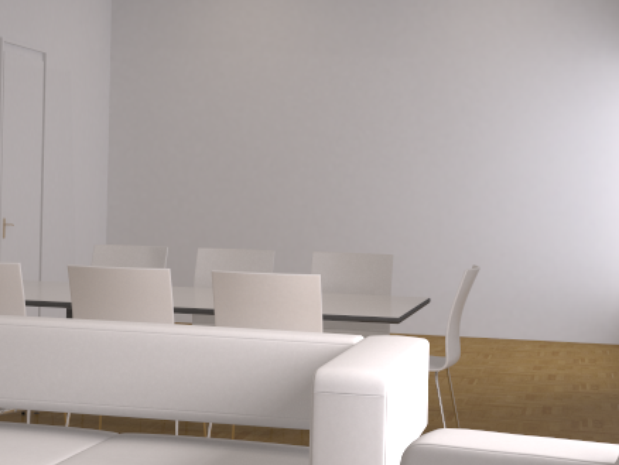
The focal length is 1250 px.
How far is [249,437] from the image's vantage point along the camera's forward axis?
6.49 m

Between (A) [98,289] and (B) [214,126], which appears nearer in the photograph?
(A) [98,289]

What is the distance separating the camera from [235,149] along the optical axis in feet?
39.2

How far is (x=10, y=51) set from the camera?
32.9 ft

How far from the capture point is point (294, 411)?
11.6 ft

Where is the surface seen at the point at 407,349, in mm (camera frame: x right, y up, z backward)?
(259, -311, -3351)

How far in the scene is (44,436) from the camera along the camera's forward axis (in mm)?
3682

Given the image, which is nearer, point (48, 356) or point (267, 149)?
point (48, 356)

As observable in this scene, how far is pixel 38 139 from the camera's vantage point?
10.6 meters

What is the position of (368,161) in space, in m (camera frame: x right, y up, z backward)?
(0.54, 0.66, -11.68)

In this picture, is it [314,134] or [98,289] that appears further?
[314,134]

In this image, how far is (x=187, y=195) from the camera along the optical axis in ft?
39.5

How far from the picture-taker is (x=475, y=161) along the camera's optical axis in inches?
452

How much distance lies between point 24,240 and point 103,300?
510 centimetres

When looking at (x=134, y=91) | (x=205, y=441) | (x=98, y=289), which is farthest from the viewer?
(x=134, y=91)

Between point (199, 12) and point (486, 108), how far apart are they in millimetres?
2891

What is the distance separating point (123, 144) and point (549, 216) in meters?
4.11

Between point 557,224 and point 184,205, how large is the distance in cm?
351

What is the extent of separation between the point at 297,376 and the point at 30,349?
824 millimetres

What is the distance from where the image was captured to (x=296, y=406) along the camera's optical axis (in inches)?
140

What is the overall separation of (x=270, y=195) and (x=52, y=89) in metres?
2.32

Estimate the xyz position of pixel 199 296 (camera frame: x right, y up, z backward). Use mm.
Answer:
(-568, -328, -6471)

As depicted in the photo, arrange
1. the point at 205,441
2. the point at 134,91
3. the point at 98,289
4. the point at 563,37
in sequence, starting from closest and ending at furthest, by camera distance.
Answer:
1. the point at 205,441
2. the point at 98,289
3. the point at 563,37
4. the point at 134,91
